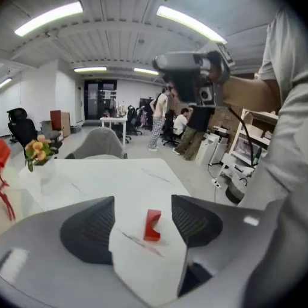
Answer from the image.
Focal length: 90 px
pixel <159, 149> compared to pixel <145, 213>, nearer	Pixel <145, 213>.
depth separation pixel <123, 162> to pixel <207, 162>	181.2 cm.
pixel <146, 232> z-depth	14.5 cm.
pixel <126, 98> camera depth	443.3 cm.
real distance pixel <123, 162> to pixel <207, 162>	236.5 cm.
